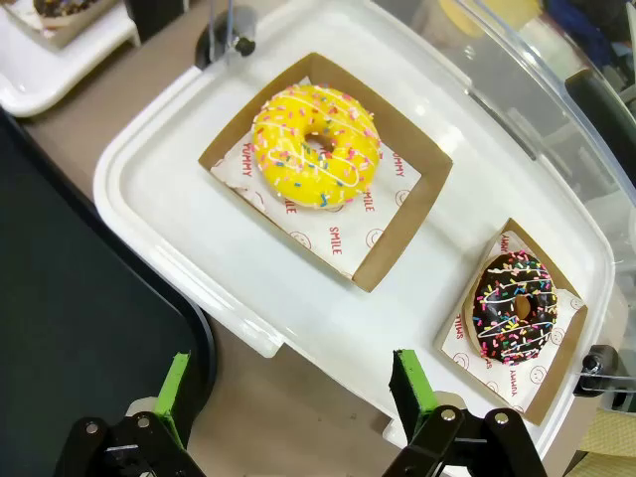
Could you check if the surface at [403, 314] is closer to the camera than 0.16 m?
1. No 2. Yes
1. No
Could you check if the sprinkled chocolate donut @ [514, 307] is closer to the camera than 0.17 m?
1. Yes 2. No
2. No
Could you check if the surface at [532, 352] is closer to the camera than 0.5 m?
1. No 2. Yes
2. Yes
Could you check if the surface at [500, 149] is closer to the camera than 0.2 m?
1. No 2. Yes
1. No
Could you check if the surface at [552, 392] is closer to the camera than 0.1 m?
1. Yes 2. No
2. No
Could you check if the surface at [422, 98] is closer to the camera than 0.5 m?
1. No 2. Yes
2. Yes
